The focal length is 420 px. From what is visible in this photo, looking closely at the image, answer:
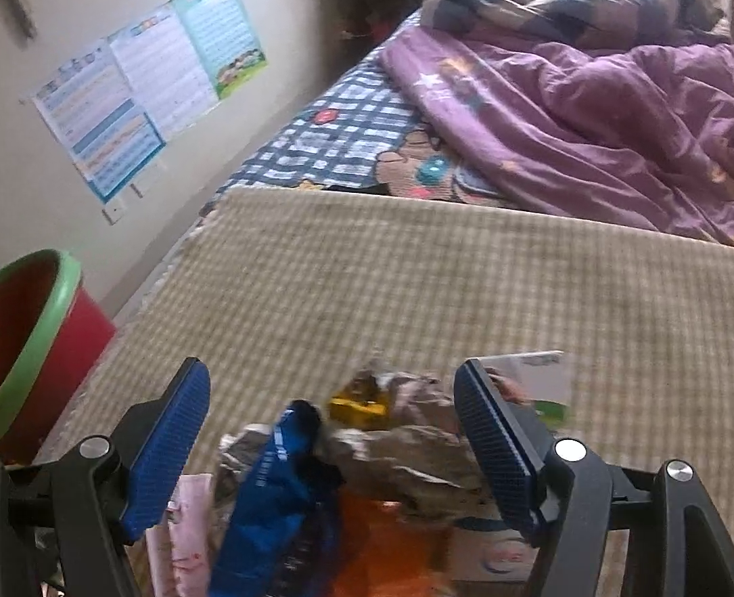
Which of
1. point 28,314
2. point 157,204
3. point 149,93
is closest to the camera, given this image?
point 28,314

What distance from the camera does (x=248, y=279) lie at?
0.330m

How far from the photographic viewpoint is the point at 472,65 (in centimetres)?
107.6

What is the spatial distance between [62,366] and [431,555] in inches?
12.94

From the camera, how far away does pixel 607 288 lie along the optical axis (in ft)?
0.815

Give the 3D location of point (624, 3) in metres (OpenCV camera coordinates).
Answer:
(0.810, -0.847, 0.831)

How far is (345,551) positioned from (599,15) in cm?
138.6

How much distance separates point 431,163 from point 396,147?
0.394 ft

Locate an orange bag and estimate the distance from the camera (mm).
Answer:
(385, 570), 135 mm

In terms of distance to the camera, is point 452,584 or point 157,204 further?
point 157,204

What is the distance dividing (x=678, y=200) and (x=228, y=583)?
87.9 cm

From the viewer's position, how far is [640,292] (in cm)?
23.9

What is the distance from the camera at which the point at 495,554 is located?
5.70 inches

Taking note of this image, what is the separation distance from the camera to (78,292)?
0.314 metres

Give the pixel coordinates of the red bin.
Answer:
(13, 347)

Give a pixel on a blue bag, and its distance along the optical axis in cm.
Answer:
[277, 537], 14.2 cm

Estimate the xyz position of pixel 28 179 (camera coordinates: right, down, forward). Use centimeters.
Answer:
(-122.2, -40.8, 109.3)

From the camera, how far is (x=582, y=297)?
0.250 metres

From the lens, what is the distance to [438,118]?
977mm

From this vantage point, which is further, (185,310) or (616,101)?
(616,101)
